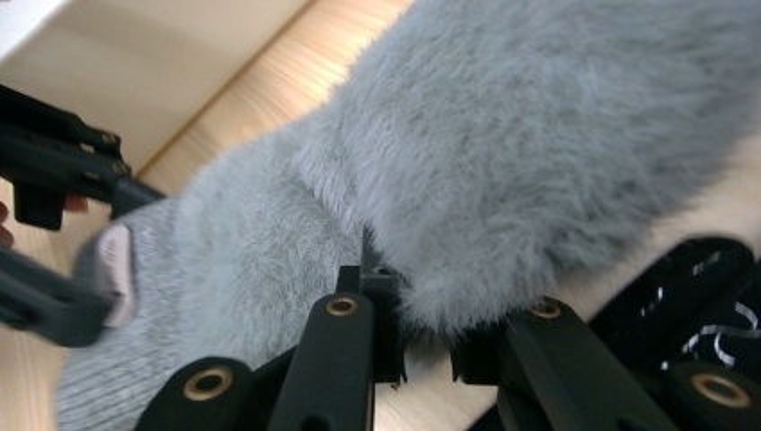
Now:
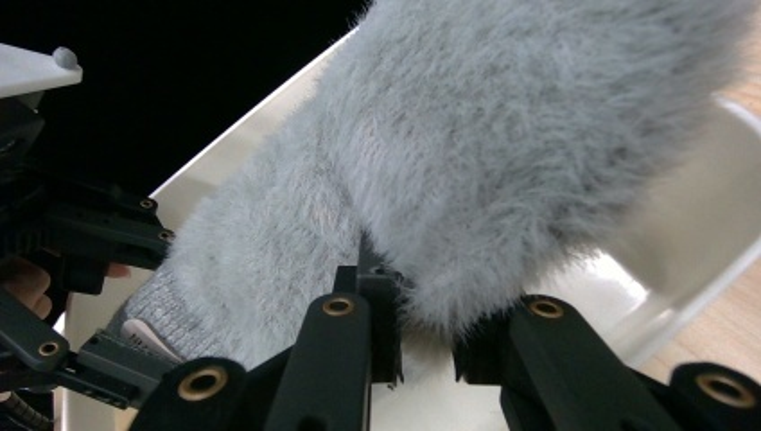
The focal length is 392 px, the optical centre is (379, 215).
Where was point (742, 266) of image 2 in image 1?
out of view
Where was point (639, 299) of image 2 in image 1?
out of view
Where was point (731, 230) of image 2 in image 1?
out of view
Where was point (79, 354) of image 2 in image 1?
moved
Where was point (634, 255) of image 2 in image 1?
out of view
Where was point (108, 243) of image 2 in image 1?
moved
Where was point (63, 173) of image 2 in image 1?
moved
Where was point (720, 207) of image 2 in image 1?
out of view
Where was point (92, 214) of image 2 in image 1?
moved
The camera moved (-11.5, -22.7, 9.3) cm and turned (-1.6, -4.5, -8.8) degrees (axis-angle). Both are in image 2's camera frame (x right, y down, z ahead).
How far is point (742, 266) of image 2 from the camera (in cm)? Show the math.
In image 1: out of view, so can't triangulate
Depth ≈ 10.3 cm
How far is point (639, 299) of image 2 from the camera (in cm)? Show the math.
In image 1: out of view, so can't triangulate
Depth ≈ 18.8 cm
